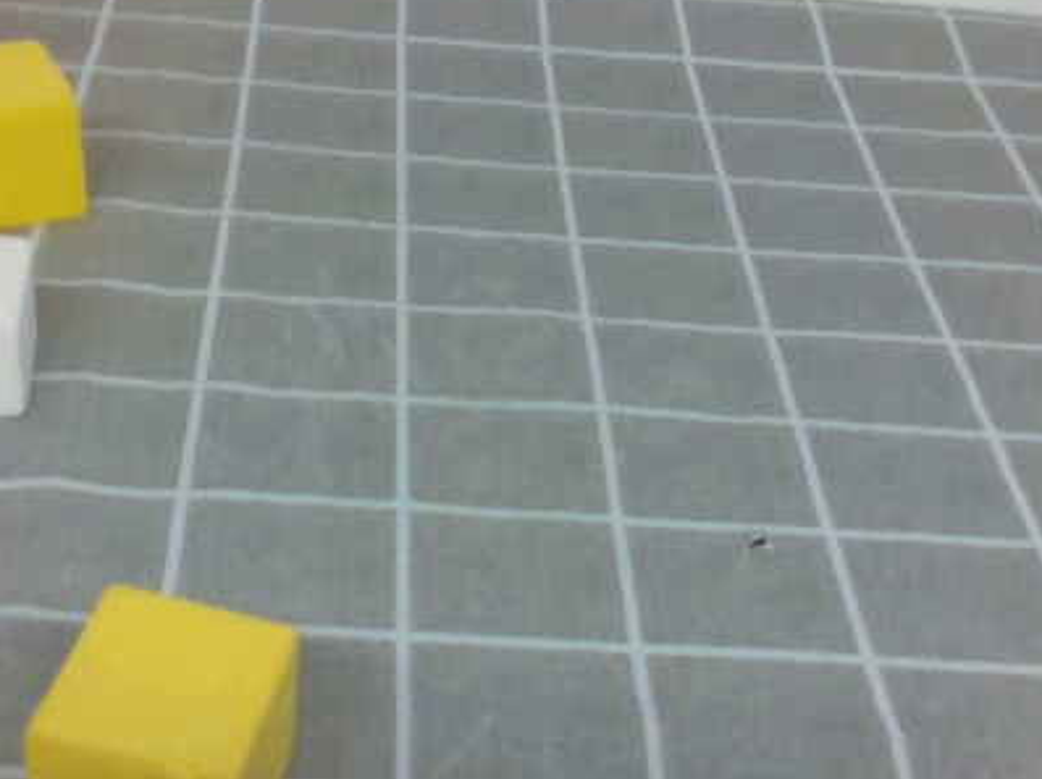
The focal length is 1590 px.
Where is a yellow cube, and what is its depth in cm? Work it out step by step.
Location: (161, 727)
Endpoints: (39, 708), (282, 774)
Size in pixels = √((282 - 39)² + (774 - 708)²) = 252 px
Real size ≈ 4.3 cm
Distance = focal length × real size / size in pixels = 1590 × 4.3 / 252 = 27.1 cm
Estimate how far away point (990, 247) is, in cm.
46.4
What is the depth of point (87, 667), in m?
0.260
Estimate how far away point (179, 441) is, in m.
0.359
